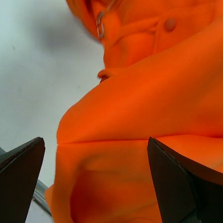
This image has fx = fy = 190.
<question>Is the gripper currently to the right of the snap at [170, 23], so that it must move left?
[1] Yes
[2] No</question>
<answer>[2]</answer>
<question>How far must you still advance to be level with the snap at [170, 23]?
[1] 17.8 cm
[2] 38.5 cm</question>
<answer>[1]</answer>
